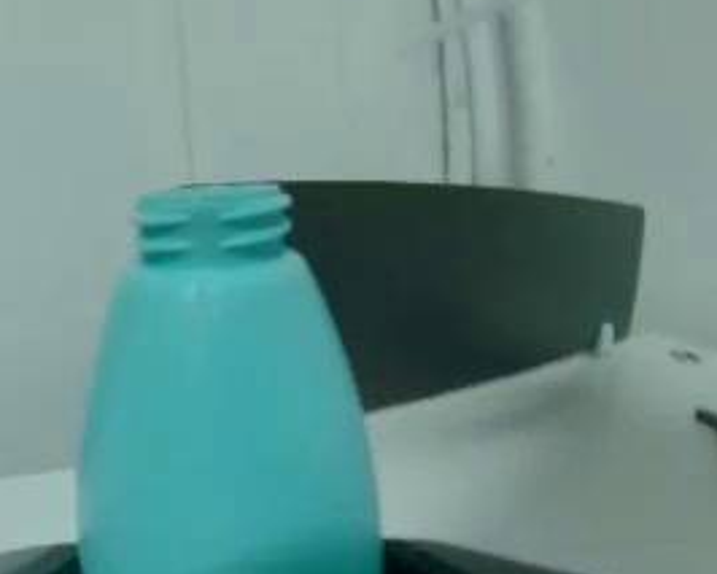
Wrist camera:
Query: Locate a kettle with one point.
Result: I'd need a view that shows the kettle, and this one doesn't.
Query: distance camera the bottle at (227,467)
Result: 5.2 cm.
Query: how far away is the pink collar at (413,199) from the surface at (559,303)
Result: This photo doesn't show any pink collar.
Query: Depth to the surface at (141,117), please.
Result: 47.8 cm.
